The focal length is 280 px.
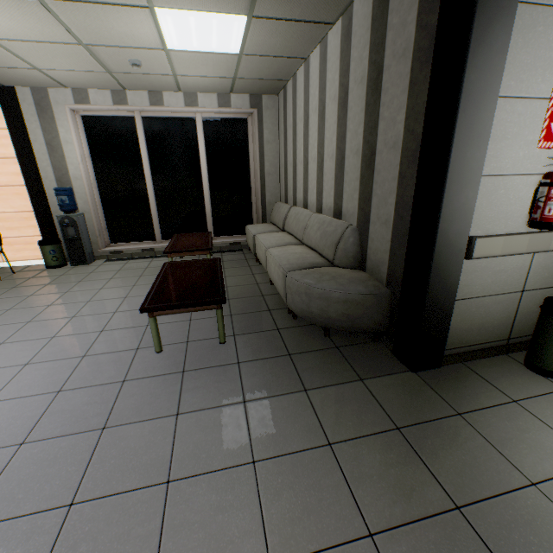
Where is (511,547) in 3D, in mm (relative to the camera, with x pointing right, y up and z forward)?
(1093, -1262, 1288)

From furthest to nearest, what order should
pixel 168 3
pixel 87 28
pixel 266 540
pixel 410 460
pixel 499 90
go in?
pixel 87 28, pixel 168 3, pixel 499 90, pixel 410 460, pixel 266 540

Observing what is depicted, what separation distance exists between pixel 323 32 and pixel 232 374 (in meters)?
4.06

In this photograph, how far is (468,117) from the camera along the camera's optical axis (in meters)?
1.78

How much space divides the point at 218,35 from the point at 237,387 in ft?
13.2

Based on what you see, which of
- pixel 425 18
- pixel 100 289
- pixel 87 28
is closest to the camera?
pixel 425 18

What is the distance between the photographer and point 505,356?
2.62m

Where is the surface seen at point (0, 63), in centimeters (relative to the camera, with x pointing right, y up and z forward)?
(-399, 308, 399)

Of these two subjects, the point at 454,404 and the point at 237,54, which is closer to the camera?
the point at 454,404

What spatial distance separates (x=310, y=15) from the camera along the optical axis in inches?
119

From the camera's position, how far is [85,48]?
3643 mm

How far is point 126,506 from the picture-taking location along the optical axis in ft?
4.88

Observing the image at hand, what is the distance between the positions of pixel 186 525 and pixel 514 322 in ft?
9.90

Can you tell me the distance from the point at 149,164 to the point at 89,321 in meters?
3.95

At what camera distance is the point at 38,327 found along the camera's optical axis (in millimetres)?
3373

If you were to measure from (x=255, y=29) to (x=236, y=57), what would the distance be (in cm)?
85

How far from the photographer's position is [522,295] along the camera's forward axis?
247cm

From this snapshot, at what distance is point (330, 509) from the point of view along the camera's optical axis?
1.45 m

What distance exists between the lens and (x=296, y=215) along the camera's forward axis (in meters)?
4.98

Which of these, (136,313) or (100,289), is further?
(100,289)

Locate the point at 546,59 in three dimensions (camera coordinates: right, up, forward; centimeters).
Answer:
(176, 142, 180)

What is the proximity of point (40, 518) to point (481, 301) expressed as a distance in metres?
3.32

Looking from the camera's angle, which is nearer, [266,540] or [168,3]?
[266,540]
